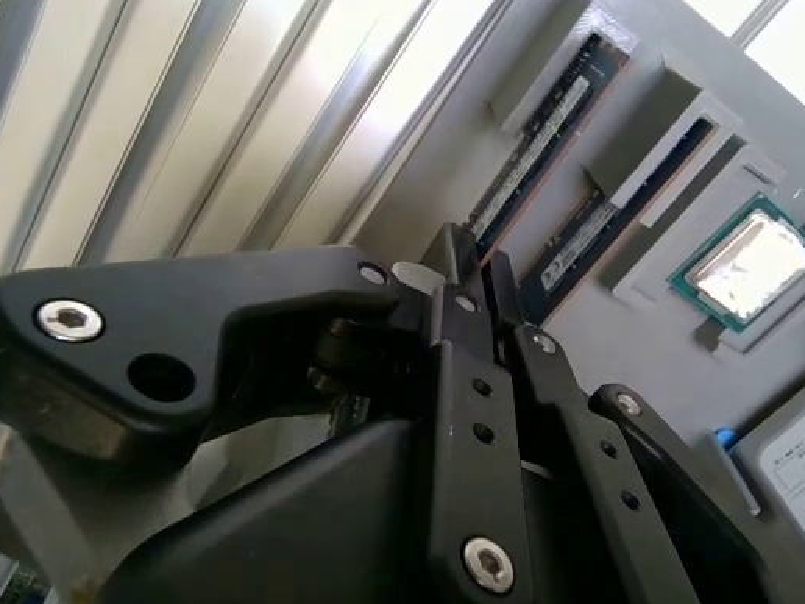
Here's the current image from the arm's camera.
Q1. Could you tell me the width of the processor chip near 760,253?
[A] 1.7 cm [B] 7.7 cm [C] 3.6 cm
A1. C

